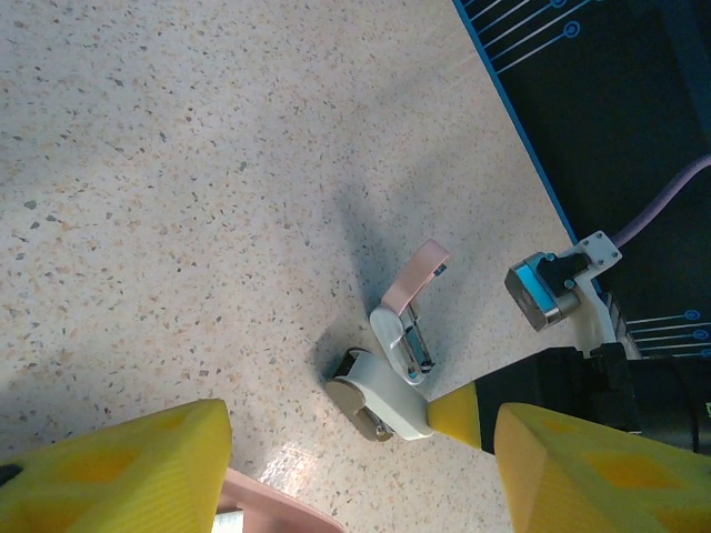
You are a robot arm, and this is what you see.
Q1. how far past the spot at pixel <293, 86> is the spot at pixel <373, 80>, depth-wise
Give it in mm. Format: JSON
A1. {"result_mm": 66}

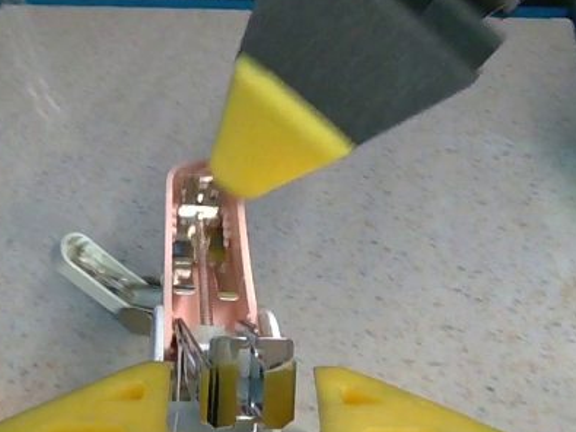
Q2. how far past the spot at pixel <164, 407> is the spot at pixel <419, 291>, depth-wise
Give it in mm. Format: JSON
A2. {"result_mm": 290}

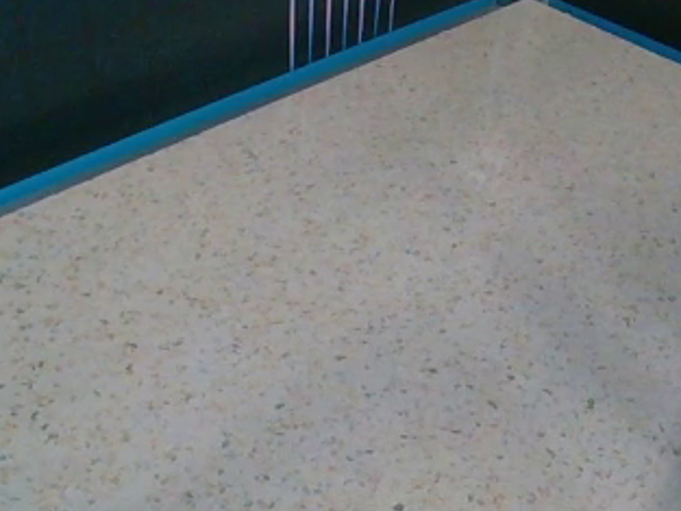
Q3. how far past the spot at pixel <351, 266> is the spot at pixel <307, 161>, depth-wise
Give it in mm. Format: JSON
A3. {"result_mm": 73}

